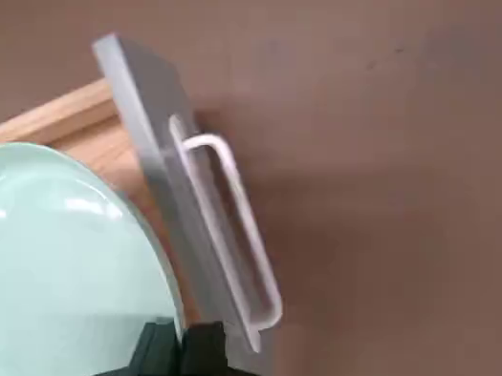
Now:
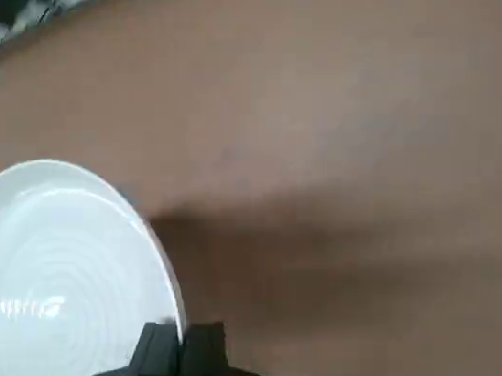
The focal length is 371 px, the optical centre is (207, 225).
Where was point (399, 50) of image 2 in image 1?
out of view
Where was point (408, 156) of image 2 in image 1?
[474, 81]
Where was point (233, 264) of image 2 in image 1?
[255, 187]
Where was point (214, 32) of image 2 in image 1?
out of view
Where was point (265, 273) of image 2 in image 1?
[291, 199]
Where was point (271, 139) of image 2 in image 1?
[325, 42]
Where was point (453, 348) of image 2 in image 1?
[468, 283]
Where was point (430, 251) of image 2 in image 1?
[470, 186]
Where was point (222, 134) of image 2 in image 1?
[266, 27]
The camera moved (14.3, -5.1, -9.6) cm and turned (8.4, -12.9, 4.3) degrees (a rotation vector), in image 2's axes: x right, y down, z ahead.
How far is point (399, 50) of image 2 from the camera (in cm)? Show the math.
Same point in image 1: out of view, so can't triangulate
Estimated depth ≈ 46.5 cm
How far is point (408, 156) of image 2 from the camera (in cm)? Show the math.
Same point in image 1: (474, 81)
Lens distortion: small
With the camera's turn undone = (474, 81) rotated by (-8.4, 12.9, -4.3) degrees = (594, 92)
Disparity in x = 594 − 408 = 186 px
Pixels from centre = 594 − 207 = 387 px
Depth = (focal length × move right − pixels from centre × move ahead) ÷ disparity = (371 × 14.3 − 387 × (-9.6)) ÷ 186 = (5305.3 − (-3715.2)) ÷ 186 = 9020.5 ÷ 186 = 48.5 cm
